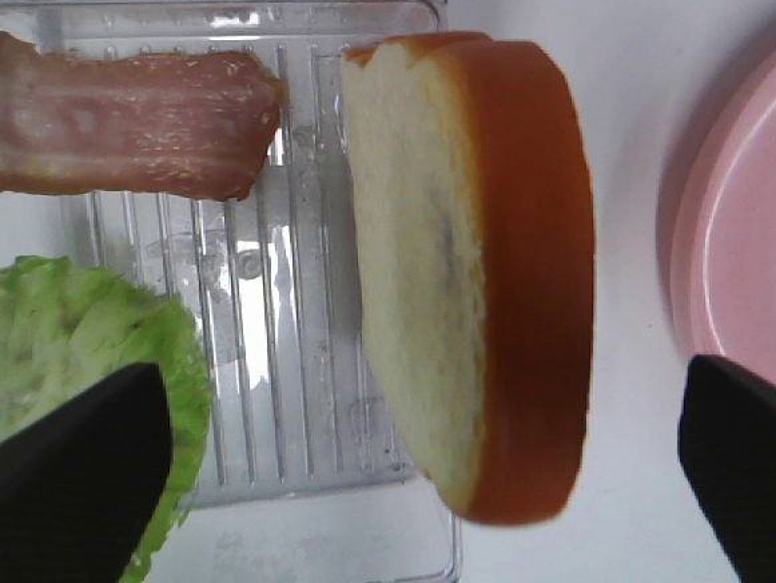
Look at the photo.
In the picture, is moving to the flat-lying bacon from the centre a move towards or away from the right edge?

Away from

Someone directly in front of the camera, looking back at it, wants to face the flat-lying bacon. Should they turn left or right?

Right

